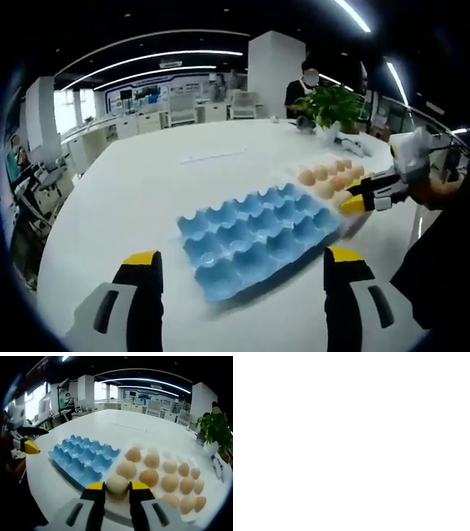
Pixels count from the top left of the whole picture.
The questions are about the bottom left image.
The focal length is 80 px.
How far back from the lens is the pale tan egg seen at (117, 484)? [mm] ~102 mm
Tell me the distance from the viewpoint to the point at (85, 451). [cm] ~21.3 cm
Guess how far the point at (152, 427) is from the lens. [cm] ~49.4 cm
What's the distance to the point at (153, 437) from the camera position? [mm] ~366 mm
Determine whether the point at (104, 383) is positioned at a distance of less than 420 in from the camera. yes
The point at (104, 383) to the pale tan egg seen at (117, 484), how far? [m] ~6.687 m
